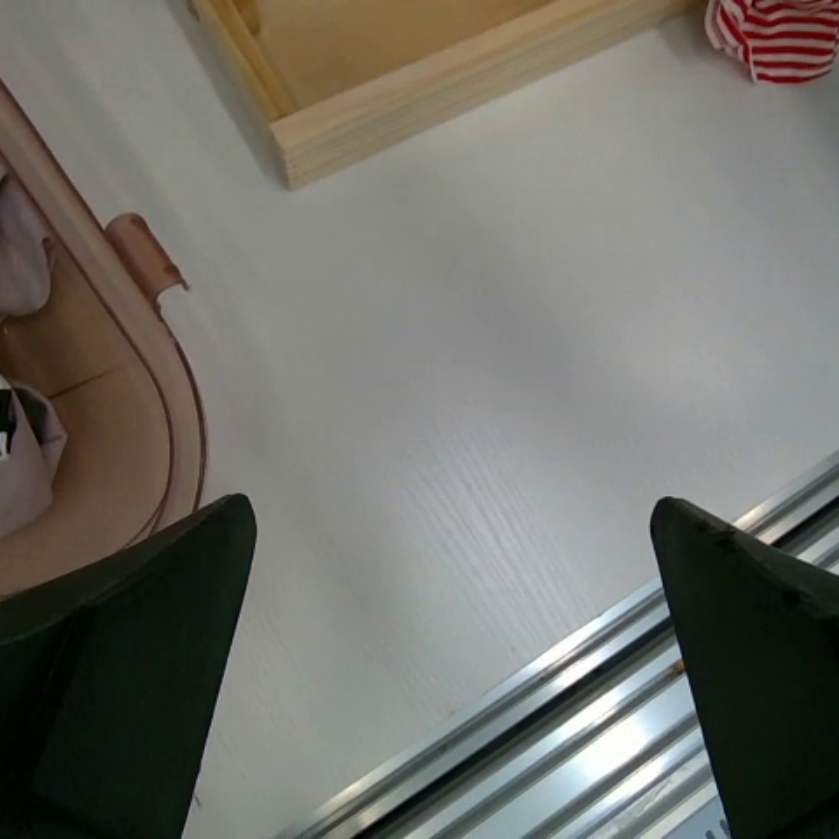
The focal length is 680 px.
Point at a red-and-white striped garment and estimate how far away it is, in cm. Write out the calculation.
Pixel: (785, 39)
Opposite edges: (712, 41), (838, 41)
Size in the image = 838 - 712 = 126 px
Real size ≈ 8.3 cm
Depth = focal length × real size / size in the image = 680 × 8.3 / 126 = 44.8 cm
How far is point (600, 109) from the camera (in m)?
0.447
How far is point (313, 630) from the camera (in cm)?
37.7
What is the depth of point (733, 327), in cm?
44.1
